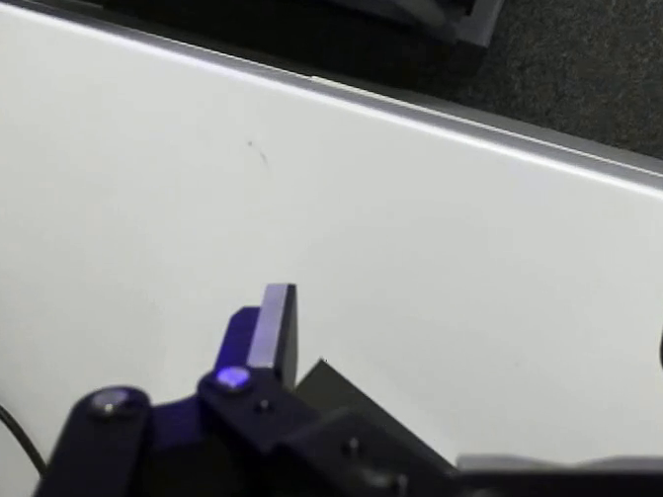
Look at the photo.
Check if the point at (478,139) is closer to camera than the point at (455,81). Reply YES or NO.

YES

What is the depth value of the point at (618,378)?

In this image, the depth of the point at (618,378) is roughly 38.0 cm.

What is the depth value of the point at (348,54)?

Along the camera's viewing axis, the point at (348,54) is 134.2 cm out.

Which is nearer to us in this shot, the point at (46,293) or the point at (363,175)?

In the depth comparison of the point at (46,293) and the point at (363,175), the closer one is the point at (363,175).

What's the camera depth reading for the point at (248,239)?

From the lens, the point at (248,239) is about 43.0 cm away.

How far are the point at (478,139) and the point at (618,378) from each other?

The point at (618,378) lies at a distance from the point at (478,139) of about 15.6 cm.

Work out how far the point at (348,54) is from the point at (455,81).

The 3D distance between the point at (348,54) and the point at (455,81) comes to 22.1 cm.

